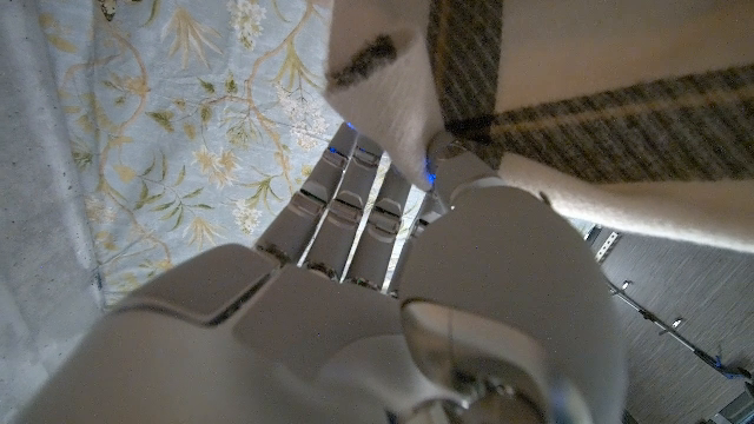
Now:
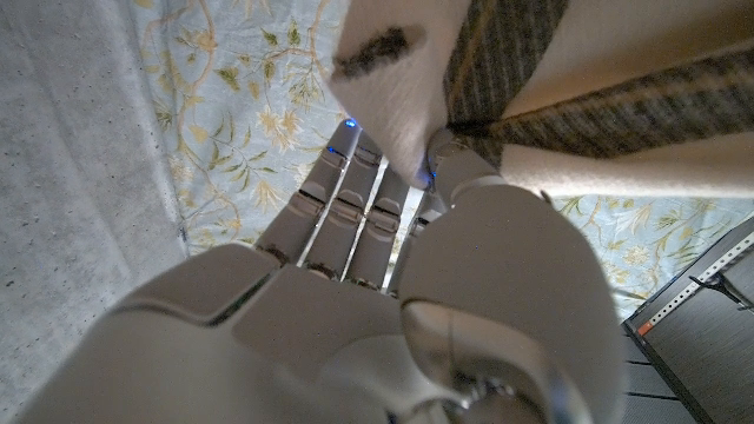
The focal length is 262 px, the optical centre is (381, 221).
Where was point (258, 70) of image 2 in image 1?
[194, 113]
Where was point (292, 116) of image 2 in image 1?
[230, 154]
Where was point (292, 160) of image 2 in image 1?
[231, 196]
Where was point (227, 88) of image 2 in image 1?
[161, 130]
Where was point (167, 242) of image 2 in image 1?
[78, 291]
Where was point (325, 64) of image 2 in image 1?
[262, 110]
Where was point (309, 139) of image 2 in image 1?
[247, 176]
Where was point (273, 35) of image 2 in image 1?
[211, 84]
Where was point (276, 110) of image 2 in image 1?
[213, 149]
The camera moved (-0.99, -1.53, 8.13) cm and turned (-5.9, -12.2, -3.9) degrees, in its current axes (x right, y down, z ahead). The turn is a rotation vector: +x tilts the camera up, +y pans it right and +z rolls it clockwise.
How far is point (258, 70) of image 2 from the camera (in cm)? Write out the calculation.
Same point in image 1: (194, 113)
Lens distortion: small, but non-square pixels can throw off triangulation
Estimated depth: about 56.4 cm
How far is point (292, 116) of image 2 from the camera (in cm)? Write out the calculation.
Same point in image 1: (230, 154)
Lens distortion: small, but non-square pixels can throw off triangulation
Estimated depth: about 61.2 cm
